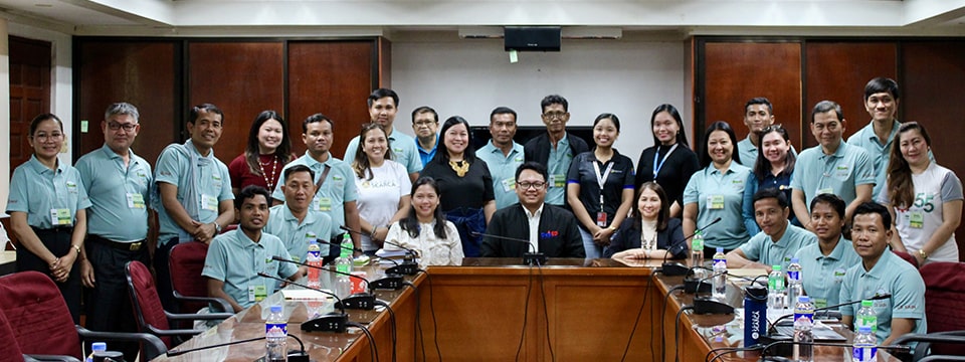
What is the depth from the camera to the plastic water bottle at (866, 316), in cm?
254.5
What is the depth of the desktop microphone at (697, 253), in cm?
416.8
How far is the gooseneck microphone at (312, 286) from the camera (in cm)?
287.9
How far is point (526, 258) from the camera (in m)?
4.50
